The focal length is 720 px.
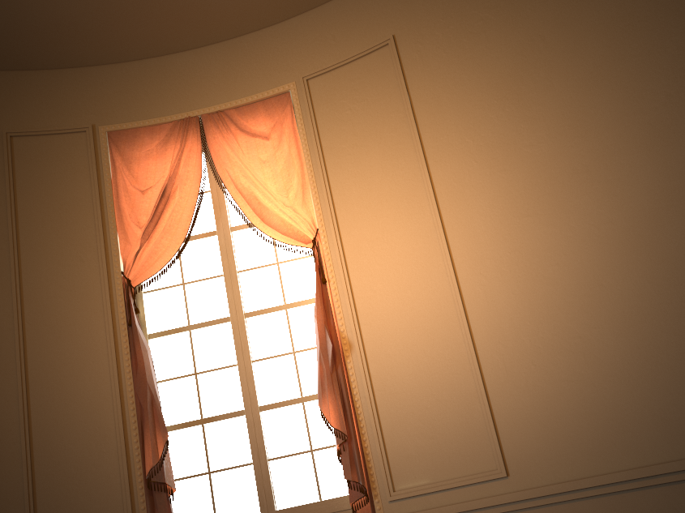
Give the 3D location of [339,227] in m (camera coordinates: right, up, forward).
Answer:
(-0.02, 0.18, 4.56)

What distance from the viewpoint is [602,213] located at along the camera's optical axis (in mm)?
3686

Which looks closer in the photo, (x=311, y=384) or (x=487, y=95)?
(x=487, y=95)

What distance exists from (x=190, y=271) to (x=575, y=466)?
2734mm

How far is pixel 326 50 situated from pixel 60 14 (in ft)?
5.61

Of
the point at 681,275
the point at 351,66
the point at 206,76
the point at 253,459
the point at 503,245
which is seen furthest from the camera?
the point at 206,76

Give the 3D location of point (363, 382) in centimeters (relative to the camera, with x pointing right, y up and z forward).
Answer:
(12, -74, 423)

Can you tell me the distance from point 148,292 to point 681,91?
3.42m

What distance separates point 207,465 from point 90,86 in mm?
2736

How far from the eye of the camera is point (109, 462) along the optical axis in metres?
4.24

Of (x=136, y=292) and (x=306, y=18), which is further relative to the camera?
(x=306, y=18)

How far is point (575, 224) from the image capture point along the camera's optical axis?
3.78 meters

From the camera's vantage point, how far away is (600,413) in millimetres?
3573

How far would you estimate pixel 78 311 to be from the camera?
4.53m

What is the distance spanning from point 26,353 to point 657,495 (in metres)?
3.59

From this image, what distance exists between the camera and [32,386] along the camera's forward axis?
14.1 ft

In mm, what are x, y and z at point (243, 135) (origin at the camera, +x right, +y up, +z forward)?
(-678, 827, 4956)

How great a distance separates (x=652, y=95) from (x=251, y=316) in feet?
8.91

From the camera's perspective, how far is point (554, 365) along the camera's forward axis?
3756 mm

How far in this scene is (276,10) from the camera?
497 cm

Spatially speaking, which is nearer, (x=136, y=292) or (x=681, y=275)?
(x=681, y=275)

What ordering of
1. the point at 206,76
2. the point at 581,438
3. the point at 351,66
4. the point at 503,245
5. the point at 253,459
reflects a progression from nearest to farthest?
1. the point at 581,438
2. the point at 503,245
3. the point at 253,459
4. the point at 351,66
5. the point at 206,76

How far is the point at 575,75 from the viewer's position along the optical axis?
12.7ft
